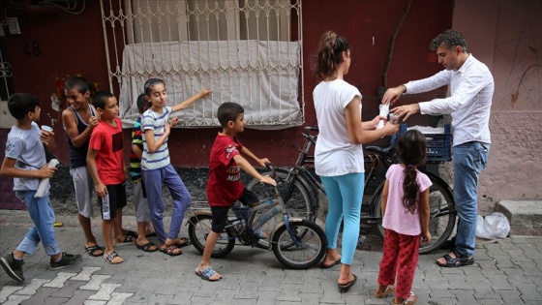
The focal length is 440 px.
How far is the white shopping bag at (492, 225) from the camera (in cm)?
464.5
